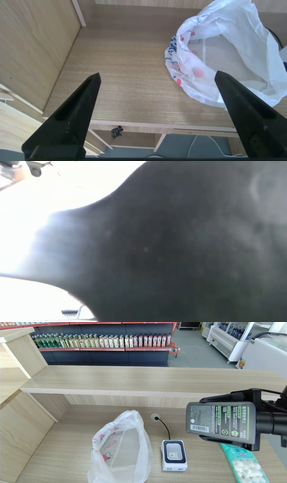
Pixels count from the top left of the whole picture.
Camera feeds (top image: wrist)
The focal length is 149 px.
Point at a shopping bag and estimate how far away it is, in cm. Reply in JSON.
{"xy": [224, 53], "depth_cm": 42.9}
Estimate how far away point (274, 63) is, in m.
0.317
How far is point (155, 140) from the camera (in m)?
0.796
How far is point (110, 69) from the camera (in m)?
0.388
